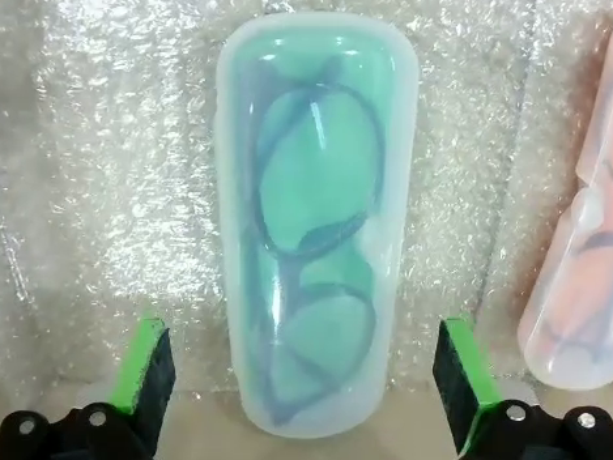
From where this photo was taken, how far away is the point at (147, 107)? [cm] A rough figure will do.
Estimated at 16 cm.
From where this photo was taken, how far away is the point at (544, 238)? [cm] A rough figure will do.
Estimated at 18 cm.
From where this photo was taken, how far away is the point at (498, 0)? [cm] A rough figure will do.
Estimated at 14 cm.
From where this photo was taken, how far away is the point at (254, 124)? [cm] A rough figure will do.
Estimated at 14 cm.
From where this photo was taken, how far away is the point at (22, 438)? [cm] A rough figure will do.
Estimated at 8 cm.
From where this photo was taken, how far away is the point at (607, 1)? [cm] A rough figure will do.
Estimated at 14 cm.
